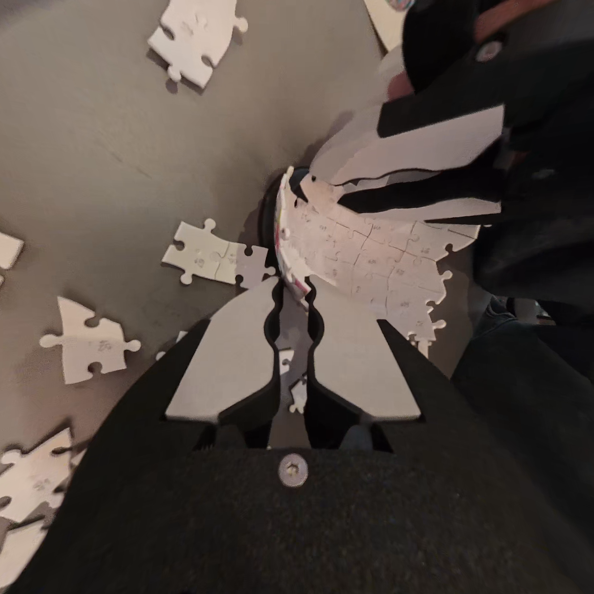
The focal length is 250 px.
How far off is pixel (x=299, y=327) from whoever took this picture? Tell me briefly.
Estimated at 19.4 centimeters.
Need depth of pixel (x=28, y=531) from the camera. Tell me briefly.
It's about 11.5 centimeters away.
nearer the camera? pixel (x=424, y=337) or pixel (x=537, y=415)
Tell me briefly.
Pretty sure it's pixel (x=424, y=337).
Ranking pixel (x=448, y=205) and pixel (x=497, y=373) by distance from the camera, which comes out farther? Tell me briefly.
Farther: pixel (x=497, y=373)
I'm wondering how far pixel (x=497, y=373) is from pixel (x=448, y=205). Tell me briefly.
I'd say 34.5 centimeters.
